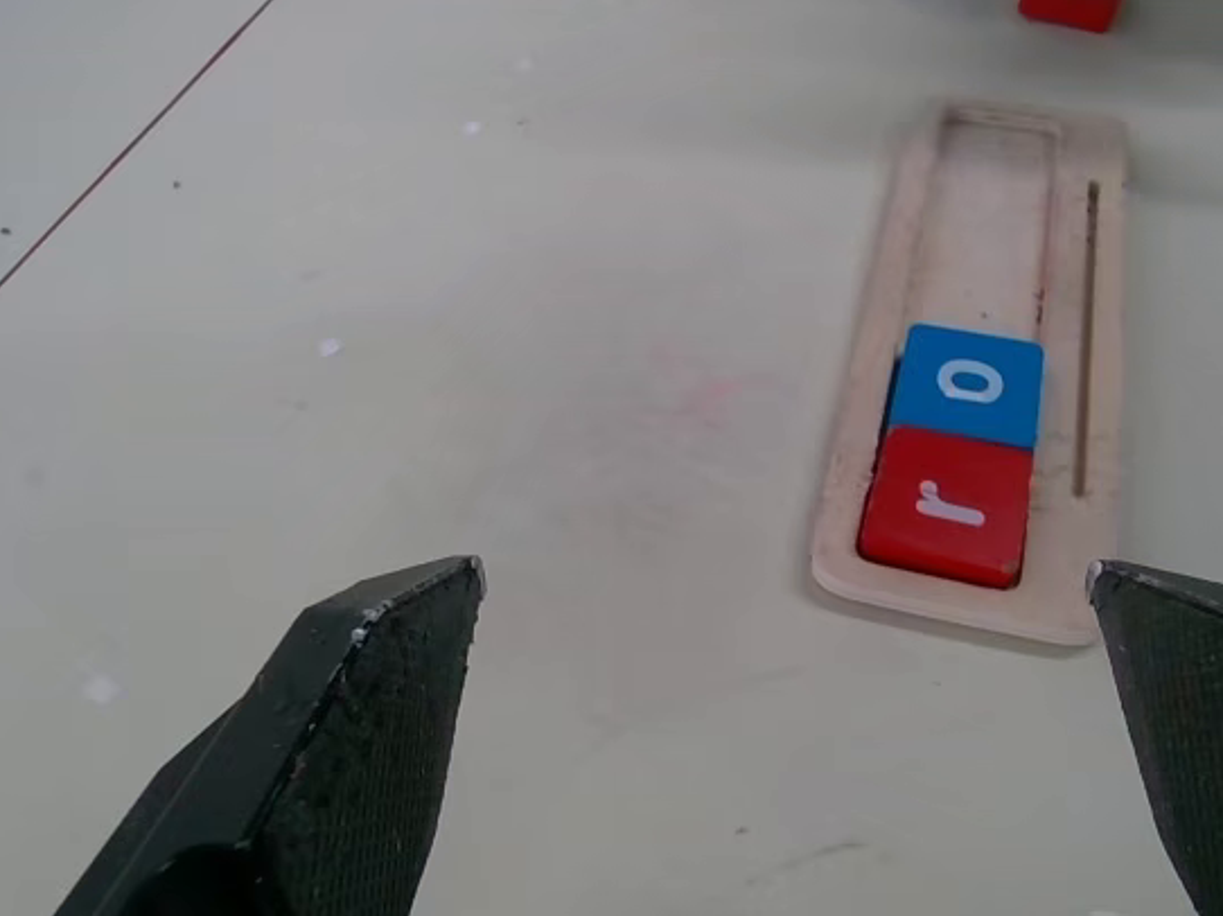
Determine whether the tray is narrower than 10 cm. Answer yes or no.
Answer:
Yes.
